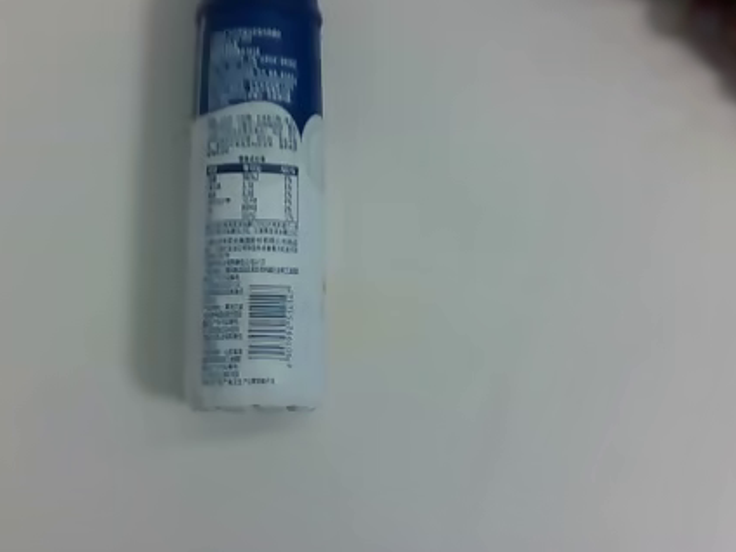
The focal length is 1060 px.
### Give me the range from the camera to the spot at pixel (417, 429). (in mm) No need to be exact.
Roughly 395 millimetres

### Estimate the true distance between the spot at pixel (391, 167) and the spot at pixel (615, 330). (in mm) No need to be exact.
Roughly 104 millimetres

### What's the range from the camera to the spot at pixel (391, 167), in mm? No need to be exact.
Roughly 404 millimetres

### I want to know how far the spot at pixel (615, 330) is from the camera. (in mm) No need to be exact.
Roughly 406 millimetres

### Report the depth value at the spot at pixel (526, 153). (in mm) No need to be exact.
Roughly 409 millimetres

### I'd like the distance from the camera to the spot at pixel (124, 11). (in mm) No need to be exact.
Roughly 398 millimetres

